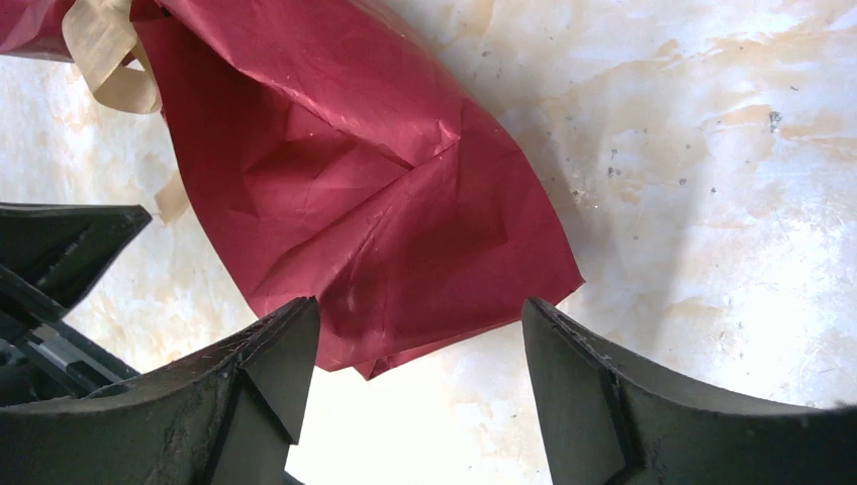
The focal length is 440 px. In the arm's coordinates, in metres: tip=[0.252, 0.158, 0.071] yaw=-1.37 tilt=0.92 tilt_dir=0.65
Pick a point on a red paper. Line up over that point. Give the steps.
Red paper: pixel (373, 207)
Going straight down, the gripper lands at: (429, 301)
Error right in the image ≈ -0.016 m
Error up in the image ≈ 0.033 m
Image right, in the arm's axes = (cos(yaw), sin(yaw)) = (cos(-1.37), sin(-1.37)) = (0.199, -0.980)
Image up, in the arm's axes = (-sin(yaw), cos(yaw)) = (0.980, 0.199)
Move = error right × image right + error up × image up = -0.016 × (0.199, -0.980) + 0.033 × (0.980, 0.199) = (0.029, 0.022) m
New position = tip + move = (0.252, 0.158) + (0.029, 0.022) = (0.281, 0.180) m
Length of the move = √(0.029² + 0.022²) = 0.036 m
Lined up before the move (within 0.02 m)? 0.036 ≥ 0.02, so no
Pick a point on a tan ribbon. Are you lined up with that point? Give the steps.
Tan ribbon: pixel (102, 39)
Going straight down, the gripper lands at: (429, 301)
Error right in the image ≈ -0.167 m
Error up in the image ≈ 0.115 m
Image right, in the arm's axes = (cos(yaw), sin(yaw)) = (cos(-1.37), sin(-1.37)) = (0.199, -0.980)
Image up, in the arm's axes = (-sin(yaw), cos(yaw)) = (0.980, 0.199)
Move = error right × image right + error up × image up = -0.167 × (0.199, -0.980) + 0.115 × (0.980, 0.199) = (0.079, 0.187) m
New position = tip + move = (0.252, 0.158) + (0.079, 0.187) = (0.331, 0.345) m
Length of the move = √(0.079² + 0.187²) = 0.203 m
Lined up (within 0.02 m)? 0.203 ≥ 0.02, so no
